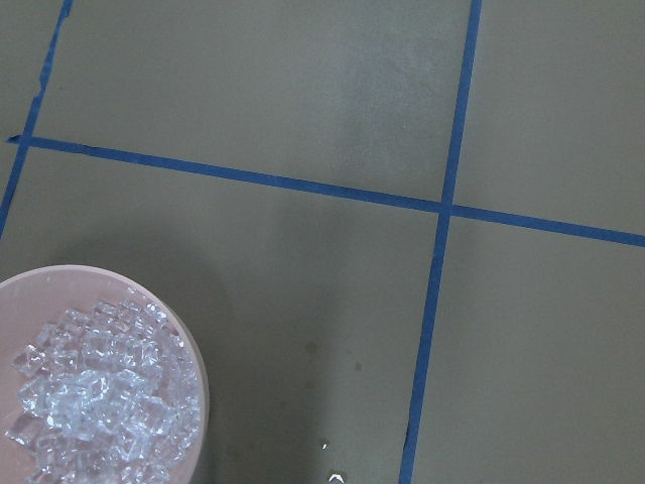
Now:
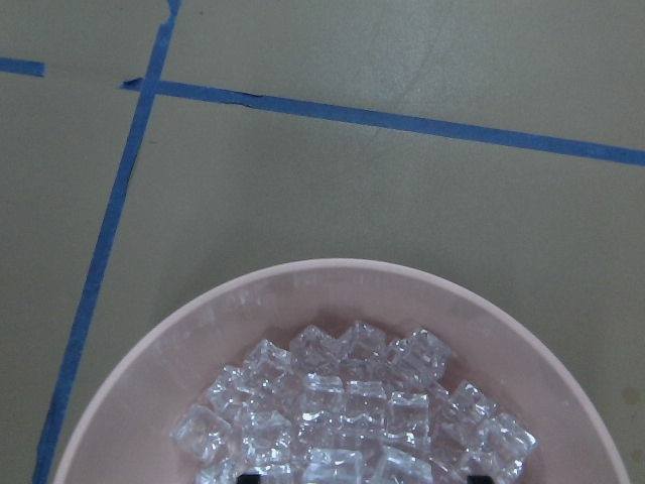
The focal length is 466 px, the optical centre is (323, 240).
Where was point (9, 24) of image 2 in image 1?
out of view
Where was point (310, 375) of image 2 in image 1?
[94, 329]
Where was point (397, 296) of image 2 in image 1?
[119, 284]
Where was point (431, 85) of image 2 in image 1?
[208, 139]
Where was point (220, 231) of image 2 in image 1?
[64, 238]
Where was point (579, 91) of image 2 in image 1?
[307, 144]
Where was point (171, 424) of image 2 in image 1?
[12, 355]
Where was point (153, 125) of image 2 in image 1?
[26, 167]
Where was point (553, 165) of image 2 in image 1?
[282, 196]
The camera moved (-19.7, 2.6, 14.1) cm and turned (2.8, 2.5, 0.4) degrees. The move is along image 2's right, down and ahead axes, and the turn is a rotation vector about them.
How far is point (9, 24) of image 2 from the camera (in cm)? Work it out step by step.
Same point in image 1: out of view, so can't triangulate
Depth ~ 31.1 cm
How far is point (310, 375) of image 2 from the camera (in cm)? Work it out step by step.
Same point in image 1: (94, 329)
Lens distortion: small
Without the rotation = (94, 329) rotated by (-2.8, -2.5, -0.4) degrees = (66, 357)
Disparity in x = 66 - 310 = -244 px
Pixels from centre = 66 - 323 = -257 px
Depth = (focal length * move right - pixels from centre * move ahead) / disparity = (466 * (-19.7) - (-257) * 14.1) / (-244) = (-9180.2 - (-3623.7)) / (-244) = -5556.5 / (-244) = 22.8 cm
